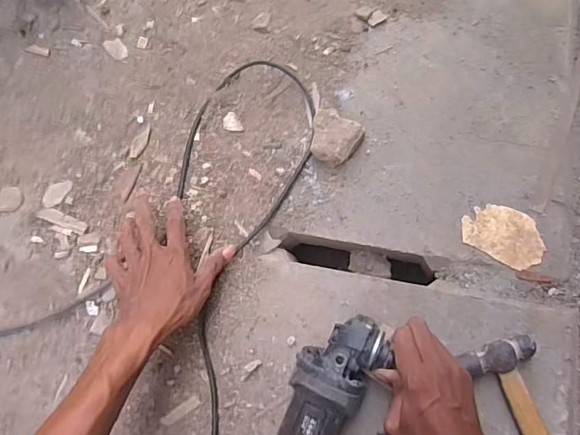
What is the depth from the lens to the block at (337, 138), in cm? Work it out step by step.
Opposite edges: (314, 119), (361, 143)
Real span across the view ~ 6.9 cm
Apparent span = sqrt((361 - 314)**2 + (143 - 119)**2) = 53 px
Focal length ~ 450 px
Distance from the camera = focal length * real span / apparent span = 450 * 6.9 / 53 = 58.6 cm
